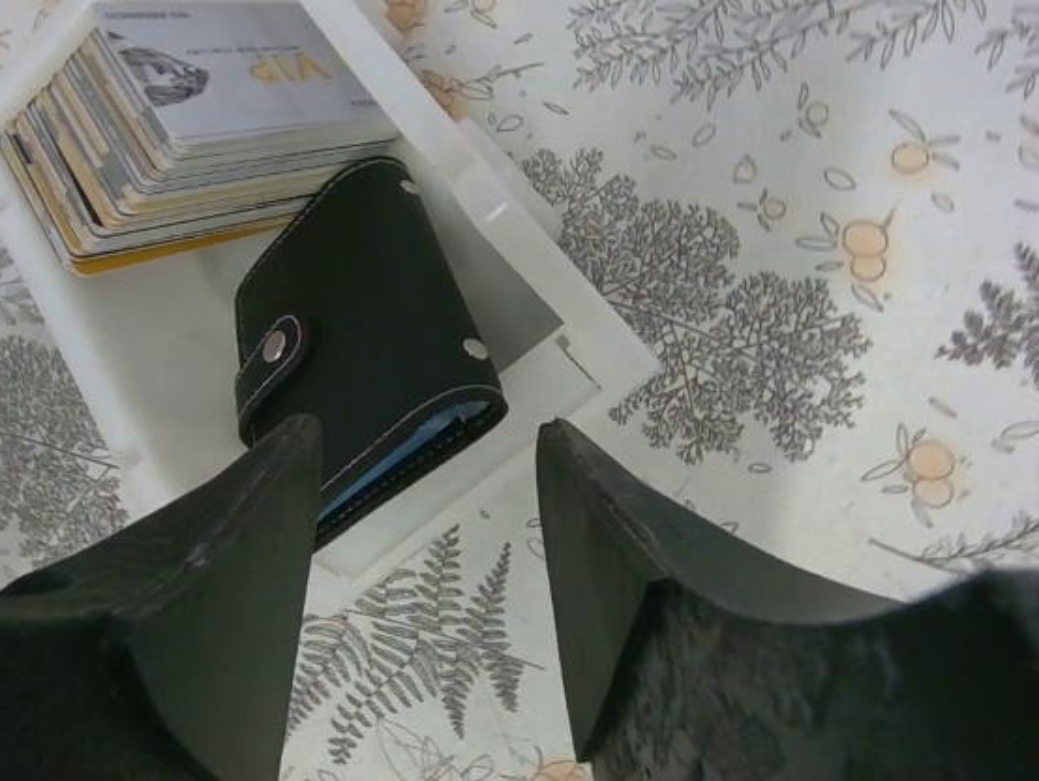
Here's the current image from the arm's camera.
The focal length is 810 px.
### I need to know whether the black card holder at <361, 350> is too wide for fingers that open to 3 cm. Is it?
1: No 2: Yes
2

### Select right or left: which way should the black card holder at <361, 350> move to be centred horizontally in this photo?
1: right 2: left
1

